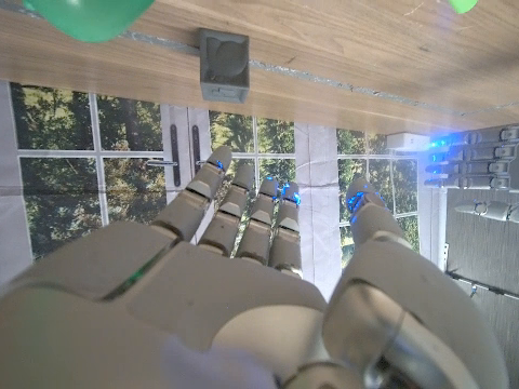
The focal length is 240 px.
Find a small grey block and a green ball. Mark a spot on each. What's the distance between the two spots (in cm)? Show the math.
Small grey block: pixel (224, 62), depth ~ 26.5 cm
Green ball: pixel (87, 16), depth ~ 13.7 cm
Gap across the image ~ 6.4 cm
Depth gap = 26.5 - 13.7 = 12.8 cm
Distance = sqrt(gap across the image**2 + depth gap**2) = sqrt(6.4**2 + 12.8**2) = 14.3 cm
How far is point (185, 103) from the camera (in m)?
0.511
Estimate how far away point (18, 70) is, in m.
0.366
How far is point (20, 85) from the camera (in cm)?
41.8
